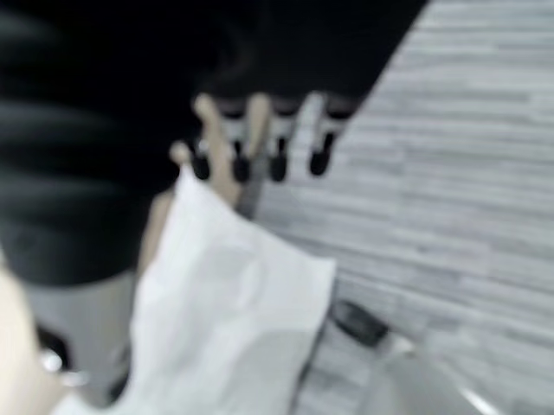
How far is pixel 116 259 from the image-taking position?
6.5 cm

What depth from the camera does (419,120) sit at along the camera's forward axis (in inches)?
26.70

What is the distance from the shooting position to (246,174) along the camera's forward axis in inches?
7.17

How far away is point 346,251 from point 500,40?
0.67m

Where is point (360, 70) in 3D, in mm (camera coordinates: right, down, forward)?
(28, -44, 80)

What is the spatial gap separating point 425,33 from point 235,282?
869 mm

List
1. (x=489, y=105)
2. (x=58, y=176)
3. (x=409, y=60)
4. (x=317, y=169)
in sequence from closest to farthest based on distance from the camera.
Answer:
(x=58, y=176), (x=317, y=169), (x=489, y=105), (x=409, y=60)

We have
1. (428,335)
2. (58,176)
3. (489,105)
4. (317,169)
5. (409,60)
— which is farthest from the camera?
(409,60)

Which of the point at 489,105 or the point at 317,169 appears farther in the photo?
the point at 489,105

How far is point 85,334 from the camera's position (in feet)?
0.22

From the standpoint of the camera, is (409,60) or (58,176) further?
(409,60)

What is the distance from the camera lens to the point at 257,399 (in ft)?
1.57

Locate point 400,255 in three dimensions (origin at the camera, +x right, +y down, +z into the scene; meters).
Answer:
(0.291, 0.074, 0.585)

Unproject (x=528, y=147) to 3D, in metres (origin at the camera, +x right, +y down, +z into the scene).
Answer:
(0.569, -0.158, 0.584)

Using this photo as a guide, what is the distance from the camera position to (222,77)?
72mm

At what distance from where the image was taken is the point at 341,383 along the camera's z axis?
54.1 centimetres

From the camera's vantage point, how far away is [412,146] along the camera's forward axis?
658 millimetres

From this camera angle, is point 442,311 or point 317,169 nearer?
point 317,169

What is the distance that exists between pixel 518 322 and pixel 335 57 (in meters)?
0.65

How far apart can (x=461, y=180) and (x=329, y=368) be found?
0.49 m

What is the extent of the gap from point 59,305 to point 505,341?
67.5cm

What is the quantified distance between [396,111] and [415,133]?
3.37 inches

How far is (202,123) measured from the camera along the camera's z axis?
0.07 metres
